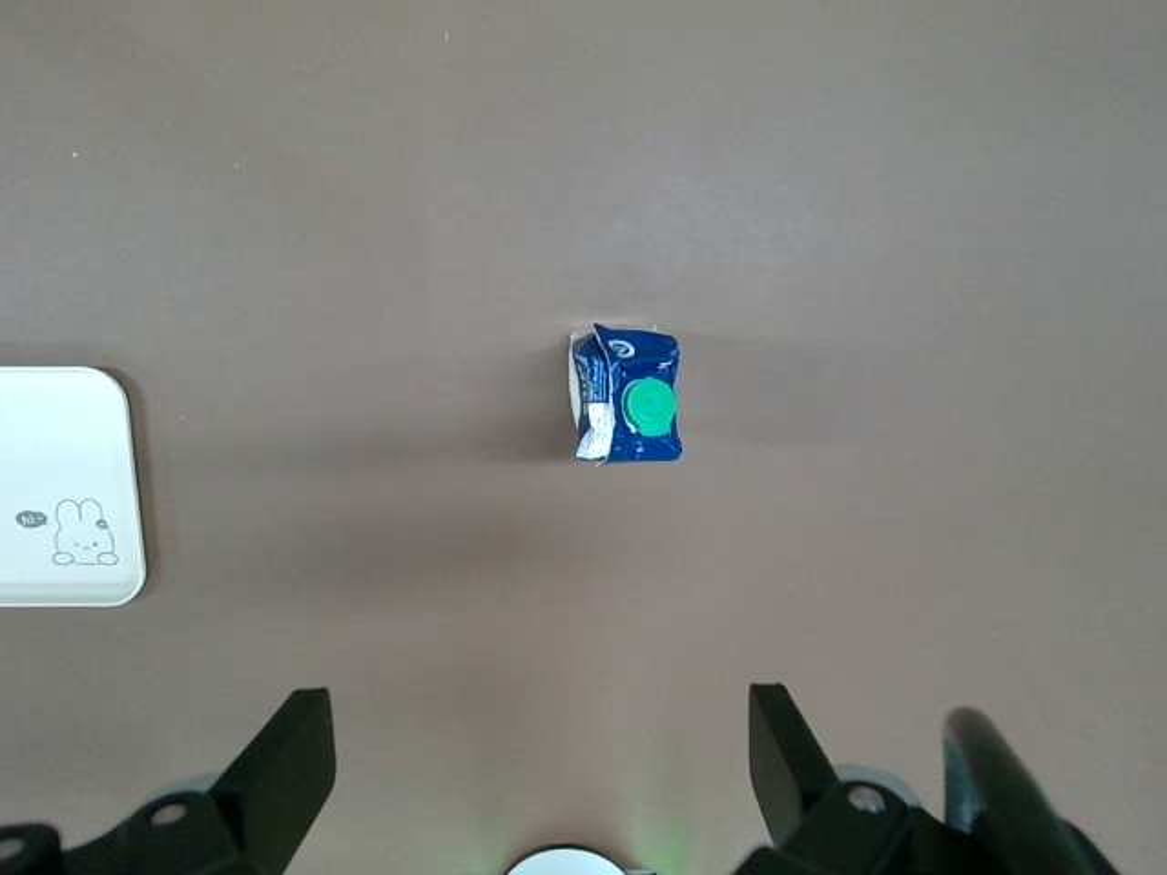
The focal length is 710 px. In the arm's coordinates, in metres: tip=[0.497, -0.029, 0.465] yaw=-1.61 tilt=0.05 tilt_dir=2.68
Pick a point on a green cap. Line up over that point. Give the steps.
Green cap: at (650, 401)
Where the gripper would land: (582, 421)
Gap right in the image ≈ 0.046 m
Gap up in the image ≈ 0.039 m
Image right, in the arm's axes = (cos(yaw), sin(yaw)) = (cos(-1.61), sin(-1.61)) = (-0.039, -0.999)
Image up, in the arm's axes = (-sin(yaw), cos(yaw)) = (0.999, -0.039)
Move = gap right × image right + gap up × image up = 0.046 × (-0.039, -0.999) + 0.039 × (0.999, -0.039) = (0.037, -0.047) m
Target = tip + move = (0.497, -0.029) + (0.037, -0.047) = (0.534, -0.076) m
Length of the move = √(0.037² + (-0.047)²) = 0.060 m
Lined up before moving (within 0.02 m)? 0.060 ≥ 0.02, so no
